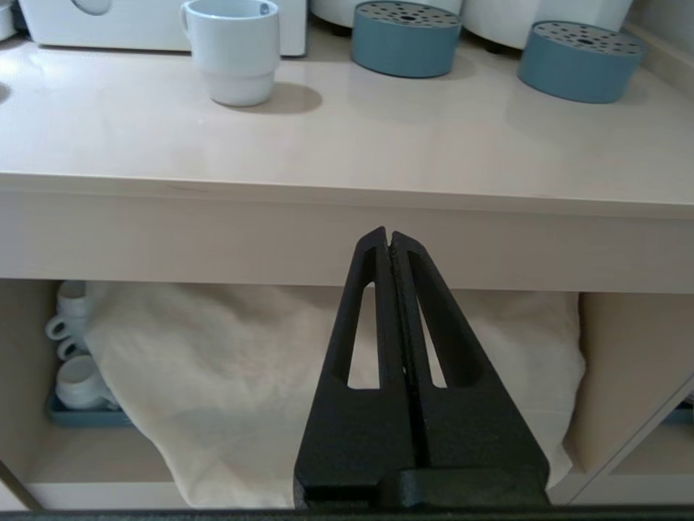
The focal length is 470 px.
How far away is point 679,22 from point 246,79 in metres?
0.589

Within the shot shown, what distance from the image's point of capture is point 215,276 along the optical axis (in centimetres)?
38.9

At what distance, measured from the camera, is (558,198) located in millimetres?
348

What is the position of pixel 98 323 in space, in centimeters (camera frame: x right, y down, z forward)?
(-33.1, 8.3, 63.0)

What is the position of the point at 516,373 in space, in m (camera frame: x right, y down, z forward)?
(0.238, 0.158, 0.658)

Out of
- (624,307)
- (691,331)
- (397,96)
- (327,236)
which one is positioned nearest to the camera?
(327,236)

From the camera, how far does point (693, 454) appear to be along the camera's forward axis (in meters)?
0.740

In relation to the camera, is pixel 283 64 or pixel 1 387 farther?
pixel 1 387

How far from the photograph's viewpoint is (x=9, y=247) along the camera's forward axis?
0.358m

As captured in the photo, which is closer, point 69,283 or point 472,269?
point 472,269

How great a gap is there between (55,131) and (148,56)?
174mm

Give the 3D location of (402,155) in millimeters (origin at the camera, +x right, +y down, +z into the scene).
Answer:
(44, -84, 377)

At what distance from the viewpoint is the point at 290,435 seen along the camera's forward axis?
68.4 centimetres

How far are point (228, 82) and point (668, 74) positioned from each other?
1.712 ft

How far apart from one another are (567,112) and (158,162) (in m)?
0.388

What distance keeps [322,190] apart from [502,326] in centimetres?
40.8

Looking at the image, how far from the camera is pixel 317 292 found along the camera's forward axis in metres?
0.621

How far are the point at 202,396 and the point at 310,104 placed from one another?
0.419 m

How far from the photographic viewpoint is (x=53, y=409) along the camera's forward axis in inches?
26.42

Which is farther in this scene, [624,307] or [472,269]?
[624,307]

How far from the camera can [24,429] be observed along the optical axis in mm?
625

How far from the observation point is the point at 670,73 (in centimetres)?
56.6

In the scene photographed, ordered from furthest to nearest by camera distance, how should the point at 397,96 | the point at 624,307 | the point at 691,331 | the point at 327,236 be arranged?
the point at 624,307, the point at 691,331, the point at 397,96, the point at 327,236
